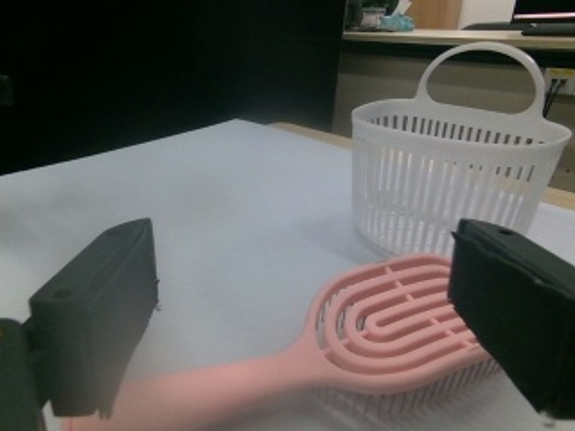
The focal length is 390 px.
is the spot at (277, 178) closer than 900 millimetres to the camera Yep.
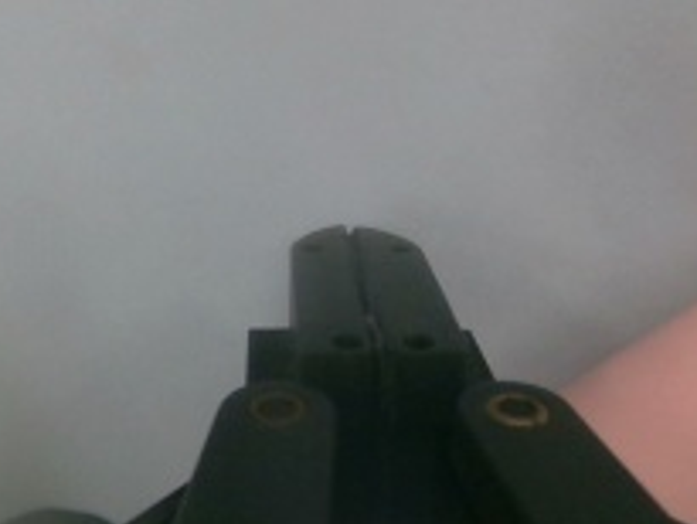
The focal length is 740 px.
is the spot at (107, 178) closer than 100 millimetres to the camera Nope.
